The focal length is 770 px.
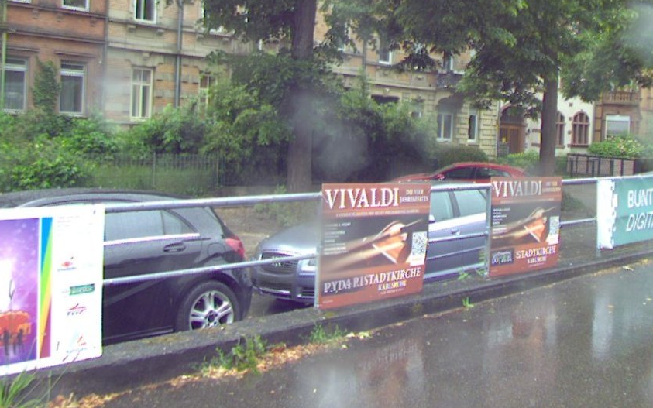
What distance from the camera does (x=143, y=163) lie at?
67.6ft

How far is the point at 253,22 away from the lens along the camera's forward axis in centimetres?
1586

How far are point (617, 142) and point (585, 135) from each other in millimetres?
2417

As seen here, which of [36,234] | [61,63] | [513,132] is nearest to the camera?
[36,234]

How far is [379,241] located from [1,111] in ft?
63.8

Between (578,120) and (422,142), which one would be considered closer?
(422,142)

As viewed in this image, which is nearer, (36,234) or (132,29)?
(36,234)

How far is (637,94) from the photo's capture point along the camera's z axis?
172 ft

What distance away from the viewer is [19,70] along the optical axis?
25089 mm

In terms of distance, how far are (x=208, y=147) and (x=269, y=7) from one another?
7.76 m

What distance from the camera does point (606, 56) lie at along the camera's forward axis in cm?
3243

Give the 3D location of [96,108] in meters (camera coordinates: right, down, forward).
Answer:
(-8.18, -3.28, 26.89)

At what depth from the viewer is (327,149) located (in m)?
25.3

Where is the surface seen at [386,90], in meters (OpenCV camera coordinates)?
(2.88, -5.34, 37.29)

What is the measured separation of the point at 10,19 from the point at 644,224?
21799 millimetres

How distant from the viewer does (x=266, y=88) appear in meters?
15.9

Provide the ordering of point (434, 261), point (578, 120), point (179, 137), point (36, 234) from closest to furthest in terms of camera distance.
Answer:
1. point (36, 234)
2. point (434, 261)
3. point (179, 137)
4. point (578, 120)

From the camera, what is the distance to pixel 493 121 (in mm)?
44277

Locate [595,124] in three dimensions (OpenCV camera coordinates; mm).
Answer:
(18213, -5227, 52541)

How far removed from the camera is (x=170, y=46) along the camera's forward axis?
28.7 meters

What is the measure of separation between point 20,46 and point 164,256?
20.8 metres

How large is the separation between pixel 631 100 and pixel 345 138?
34178 millimetres
